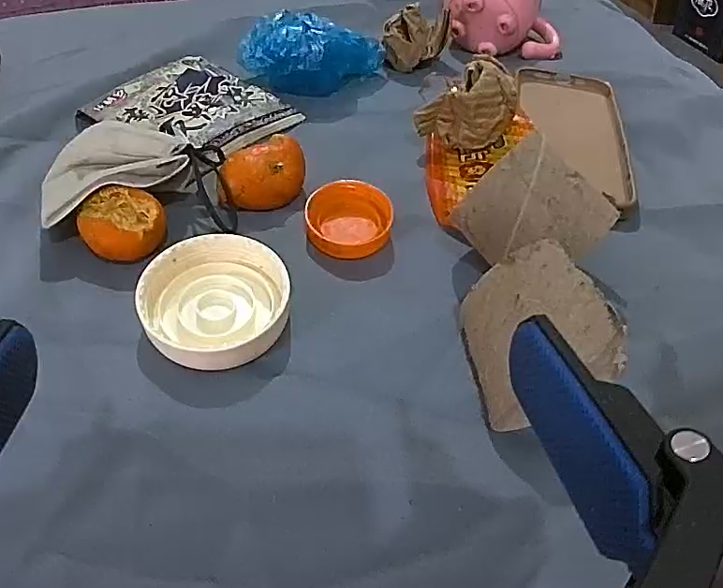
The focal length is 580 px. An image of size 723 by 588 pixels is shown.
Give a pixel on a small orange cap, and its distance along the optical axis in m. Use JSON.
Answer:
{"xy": [347, 219], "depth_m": 0.273}

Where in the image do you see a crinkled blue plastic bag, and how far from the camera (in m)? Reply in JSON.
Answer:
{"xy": [308, 51], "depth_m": 0.342}

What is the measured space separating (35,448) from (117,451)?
0.106 ft

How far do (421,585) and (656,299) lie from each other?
0.549 feet

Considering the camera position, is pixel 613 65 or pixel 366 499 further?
pixel 613 65

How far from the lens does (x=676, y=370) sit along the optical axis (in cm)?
22.3

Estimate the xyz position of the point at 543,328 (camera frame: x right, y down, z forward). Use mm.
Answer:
(36, 8, 111)

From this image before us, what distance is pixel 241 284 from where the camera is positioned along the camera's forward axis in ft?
0.78

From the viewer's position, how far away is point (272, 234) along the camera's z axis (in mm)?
272

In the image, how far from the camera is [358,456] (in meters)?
0.20

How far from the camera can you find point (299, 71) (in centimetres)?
35.1

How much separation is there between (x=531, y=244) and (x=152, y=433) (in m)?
0.15

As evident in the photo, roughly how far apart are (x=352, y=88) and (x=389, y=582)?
0.31 m

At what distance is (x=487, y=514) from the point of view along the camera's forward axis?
184 millimetres

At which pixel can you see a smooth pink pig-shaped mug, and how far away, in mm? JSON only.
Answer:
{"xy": [495, 8], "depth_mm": 386}

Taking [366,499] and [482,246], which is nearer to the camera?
[366,499]

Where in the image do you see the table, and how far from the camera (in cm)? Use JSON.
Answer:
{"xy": [271, 505], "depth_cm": 18.3}

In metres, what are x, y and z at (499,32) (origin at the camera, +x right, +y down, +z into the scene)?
(0.110, -0.190, 0.397)

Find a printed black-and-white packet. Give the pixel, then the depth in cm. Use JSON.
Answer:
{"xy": [191, 107], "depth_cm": 31.8}

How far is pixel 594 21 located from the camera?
18.89 inches

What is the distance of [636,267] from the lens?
264 mm

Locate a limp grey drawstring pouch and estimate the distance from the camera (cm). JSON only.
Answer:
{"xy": [121, 168], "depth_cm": 25.8}

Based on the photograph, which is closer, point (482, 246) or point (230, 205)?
point (482, 246)
